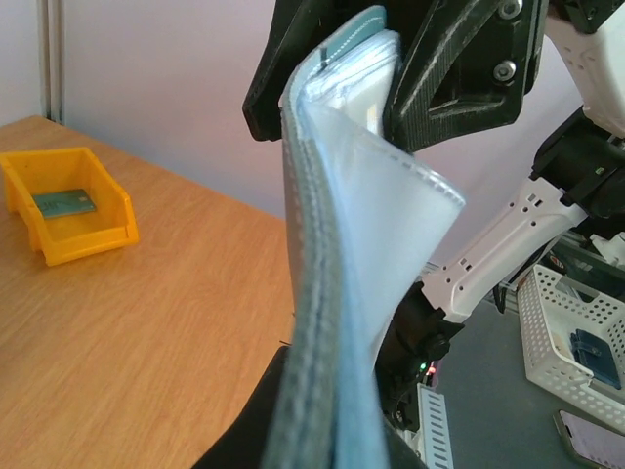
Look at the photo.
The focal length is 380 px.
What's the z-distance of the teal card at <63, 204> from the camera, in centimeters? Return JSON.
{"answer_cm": 58.5}
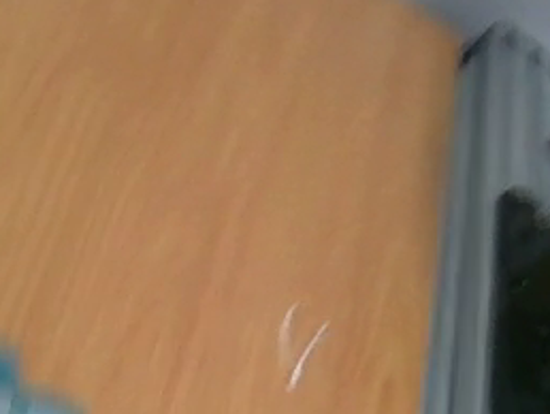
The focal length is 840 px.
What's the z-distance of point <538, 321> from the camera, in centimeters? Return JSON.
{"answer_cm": 50.1}
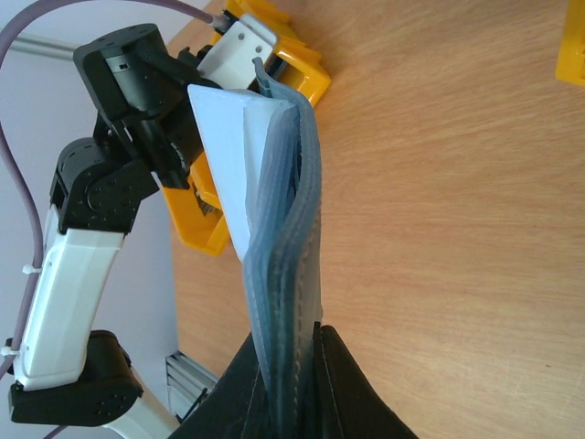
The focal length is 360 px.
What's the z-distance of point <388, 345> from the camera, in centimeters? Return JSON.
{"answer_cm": 39.3}
